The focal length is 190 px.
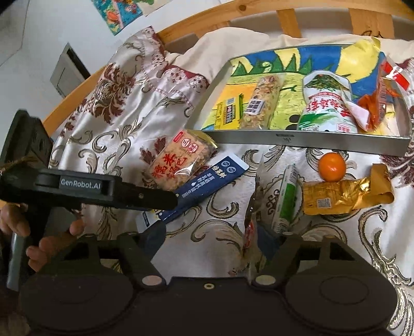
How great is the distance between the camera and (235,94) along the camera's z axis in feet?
1.207

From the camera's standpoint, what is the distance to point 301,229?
0.163 metres

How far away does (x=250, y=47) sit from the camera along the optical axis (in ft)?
1.291

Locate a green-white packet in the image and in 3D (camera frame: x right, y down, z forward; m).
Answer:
(281, 201), at (0.074, 0.024, 0.187)

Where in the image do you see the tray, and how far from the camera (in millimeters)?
[310, 139], 215 millimeters

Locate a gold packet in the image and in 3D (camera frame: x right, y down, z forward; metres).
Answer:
(341, 196), at (0.126, 0.017, 0.154)

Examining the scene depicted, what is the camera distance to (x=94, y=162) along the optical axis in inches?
15.12

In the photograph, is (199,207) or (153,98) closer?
(199,207)

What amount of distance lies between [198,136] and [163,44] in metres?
0.507

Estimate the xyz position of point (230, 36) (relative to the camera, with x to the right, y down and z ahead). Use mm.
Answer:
(55, -369, 402)

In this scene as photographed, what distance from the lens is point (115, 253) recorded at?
0.079 m

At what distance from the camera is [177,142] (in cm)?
31.0

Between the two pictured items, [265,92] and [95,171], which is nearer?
[265,92]

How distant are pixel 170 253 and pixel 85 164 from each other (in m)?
0.310

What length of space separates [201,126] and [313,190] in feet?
0.830

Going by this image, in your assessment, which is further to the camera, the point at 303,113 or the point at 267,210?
the point at 303,113

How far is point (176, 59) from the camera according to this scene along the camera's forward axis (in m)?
0.489

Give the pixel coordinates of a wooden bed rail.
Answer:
[284,15]

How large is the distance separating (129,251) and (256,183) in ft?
0.628

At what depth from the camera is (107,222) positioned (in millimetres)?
257

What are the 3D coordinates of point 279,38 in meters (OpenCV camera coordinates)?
(0.173, -0.351, 0.366)
